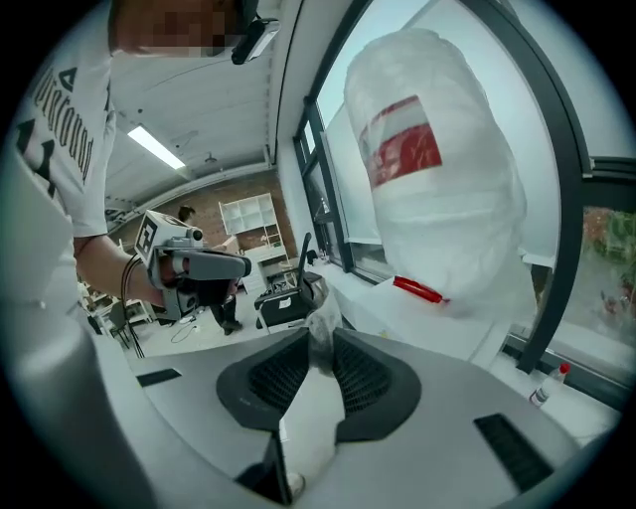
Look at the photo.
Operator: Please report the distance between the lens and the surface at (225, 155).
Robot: Around 7.6 ft.
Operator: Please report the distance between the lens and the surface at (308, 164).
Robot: Around 6.4 ft.
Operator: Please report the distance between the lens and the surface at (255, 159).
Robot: Around 9.3 ft.
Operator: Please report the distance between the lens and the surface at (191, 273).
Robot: Around 0.5 ft.
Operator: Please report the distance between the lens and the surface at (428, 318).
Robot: Around 0.7 ft.
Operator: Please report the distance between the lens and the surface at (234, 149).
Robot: Around 7.4 ft.
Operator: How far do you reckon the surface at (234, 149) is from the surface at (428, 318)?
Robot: Approximately 11.3 ft.
